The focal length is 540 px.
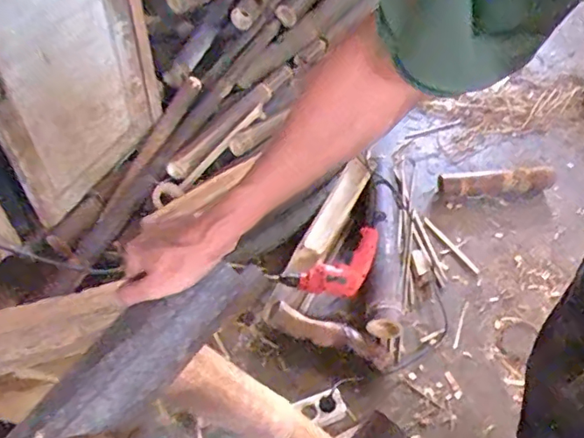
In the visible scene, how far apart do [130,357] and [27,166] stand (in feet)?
3.00

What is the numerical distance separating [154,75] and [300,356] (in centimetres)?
89.5

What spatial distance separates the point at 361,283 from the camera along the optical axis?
4.325 feet

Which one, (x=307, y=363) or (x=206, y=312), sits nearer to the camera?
(x=206, y=312)

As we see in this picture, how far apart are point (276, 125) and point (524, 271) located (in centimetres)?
82.9

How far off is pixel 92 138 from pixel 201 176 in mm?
297

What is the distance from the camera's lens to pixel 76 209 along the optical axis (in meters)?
1.41

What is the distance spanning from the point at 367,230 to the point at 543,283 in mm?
496

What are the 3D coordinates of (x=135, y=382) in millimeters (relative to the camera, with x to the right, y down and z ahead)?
(-141, 148, 503)

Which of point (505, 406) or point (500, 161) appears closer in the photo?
point (505, 406)

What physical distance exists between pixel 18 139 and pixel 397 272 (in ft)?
3.02

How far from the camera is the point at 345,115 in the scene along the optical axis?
1.400 feet

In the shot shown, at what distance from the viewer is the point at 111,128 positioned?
1338 millimetres

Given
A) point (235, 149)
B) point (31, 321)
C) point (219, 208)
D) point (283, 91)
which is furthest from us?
point (283, 91)

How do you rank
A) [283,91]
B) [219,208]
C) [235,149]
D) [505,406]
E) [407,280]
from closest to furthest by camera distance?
[219,208] < [505,406] < [407,280] < [235,149] < [283,91]

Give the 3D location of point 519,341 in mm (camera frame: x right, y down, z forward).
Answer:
(539, 290, 1255)

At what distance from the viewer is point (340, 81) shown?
423 mm

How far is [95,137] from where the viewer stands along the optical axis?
1.31m

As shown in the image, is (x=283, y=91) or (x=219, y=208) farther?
(x=283, y=91)

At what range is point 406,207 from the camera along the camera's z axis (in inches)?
60.93

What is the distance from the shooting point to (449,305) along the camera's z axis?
1318 millimetres

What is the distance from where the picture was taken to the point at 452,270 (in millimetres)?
1393

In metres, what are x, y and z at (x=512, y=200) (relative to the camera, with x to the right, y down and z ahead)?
(0.638, -0.055, 1.534)
